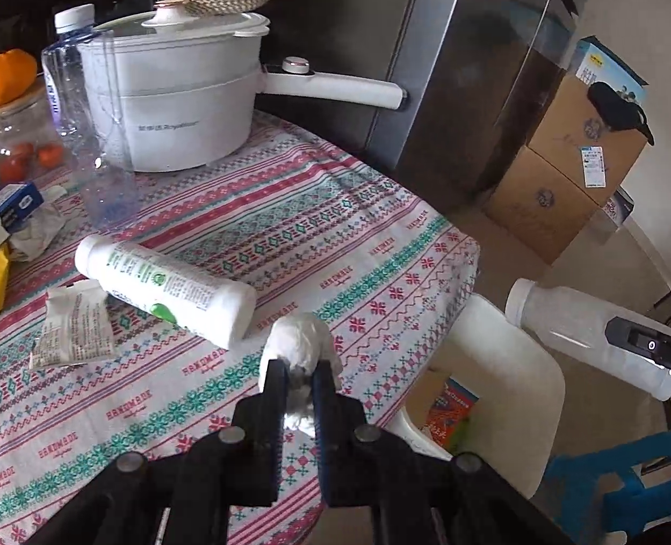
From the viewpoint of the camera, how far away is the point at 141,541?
4.0cm

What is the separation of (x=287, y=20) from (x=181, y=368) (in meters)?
0.667

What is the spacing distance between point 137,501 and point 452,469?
0.232 ft

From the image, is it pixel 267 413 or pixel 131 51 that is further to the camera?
pixel 131 51

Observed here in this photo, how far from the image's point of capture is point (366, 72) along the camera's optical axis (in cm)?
47.5

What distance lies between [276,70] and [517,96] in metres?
0.682

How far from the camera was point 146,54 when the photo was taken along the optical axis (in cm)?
21.7

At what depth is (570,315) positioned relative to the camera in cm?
19.3

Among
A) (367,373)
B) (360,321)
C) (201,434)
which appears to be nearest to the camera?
(201,434)

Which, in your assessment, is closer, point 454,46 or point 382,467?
point 382,467

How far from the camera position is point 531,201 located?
94.4 cm

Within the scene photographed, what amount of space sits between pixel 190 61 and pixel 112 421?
1.047 ft

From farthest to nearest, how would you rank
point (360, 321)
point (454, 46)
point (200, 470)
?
point (454, 46), point (360, 321), point (200, 470)

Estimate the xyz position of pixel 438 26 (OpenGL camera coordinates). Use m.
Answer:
(0.153, 0.340, -0.348)

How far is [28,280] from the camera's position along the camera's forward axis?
0.220 m

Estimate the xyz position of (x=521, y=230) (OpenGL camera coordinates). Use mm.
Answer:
(654, 150, -1018)

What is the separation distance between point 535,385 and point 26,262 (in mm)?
670

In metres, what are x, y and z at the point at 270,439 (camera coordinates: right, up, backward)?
(-0.016, -0.042, -0.075)

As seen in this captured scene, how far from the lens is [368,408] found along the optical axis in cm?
23.8

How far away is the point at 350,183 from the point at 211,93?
20.2cm

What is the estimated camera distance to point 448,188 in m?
0.795

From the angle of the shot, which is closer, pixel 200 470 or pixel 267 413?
pixel 200 470

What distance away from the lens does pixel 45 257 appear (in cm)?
24.0
